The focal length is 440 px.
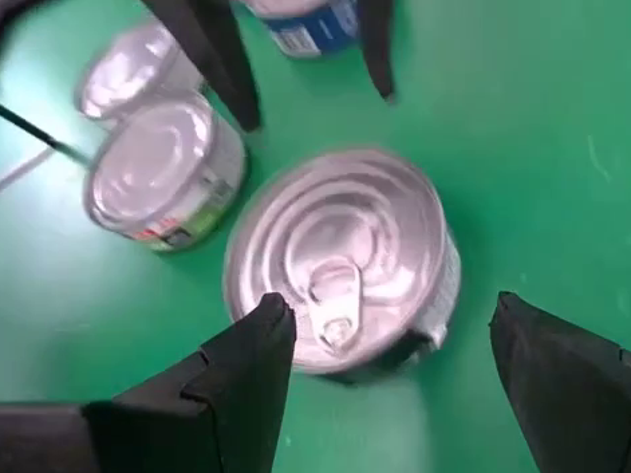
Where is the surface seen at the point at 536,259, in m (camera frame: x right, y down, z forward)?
(0.080, 0.008, 0.151)

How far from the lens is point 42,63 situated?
1.493 feet

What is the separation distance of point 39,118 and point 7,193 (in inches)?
3.05

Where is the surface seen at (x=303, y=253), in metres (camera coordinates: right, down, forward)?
(-0.004, 0.006, 0.157)

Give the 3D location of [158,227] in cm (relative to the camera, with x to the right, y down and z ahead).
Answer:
(-7.5, -0.4, 21.7)

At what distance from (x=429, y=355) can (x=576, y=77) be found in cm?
13.2

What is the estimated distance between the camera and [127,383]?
0.716 ft

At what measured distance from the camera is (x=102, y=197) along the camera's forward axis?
0.238m

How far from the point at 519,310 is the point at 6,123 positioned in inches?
19.37

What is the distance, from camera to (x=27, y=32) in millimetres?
516

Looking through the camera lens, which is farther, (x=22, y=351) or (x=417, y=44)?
(x=22, y=351)

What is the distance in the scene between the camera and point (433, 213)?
14.0 cm

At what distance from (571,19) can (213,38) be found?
0.159m

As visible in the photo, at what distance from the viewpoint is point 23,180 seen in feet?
1.192

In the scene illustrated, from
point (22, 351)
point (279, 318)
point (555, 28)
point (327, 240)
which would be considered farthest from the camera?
point (22, 351)

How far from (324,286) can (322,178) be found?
42 millimetres

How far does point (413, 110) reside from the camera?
20.9 centimetres

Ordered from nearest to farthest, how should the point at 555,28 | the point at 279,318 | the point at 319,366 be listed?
1. the point at 279,318
2. the point at 319,366
3. the point at 555,28

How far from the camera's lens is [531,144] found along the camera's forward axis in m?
0.171

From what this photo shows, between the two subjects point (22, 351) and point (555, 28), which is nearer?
point (555, 28)

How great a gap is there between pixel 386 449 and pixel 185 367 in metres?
0.106

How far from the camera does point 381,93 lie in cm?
14.6

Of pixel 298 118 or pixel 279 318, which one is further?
pixel 298 118
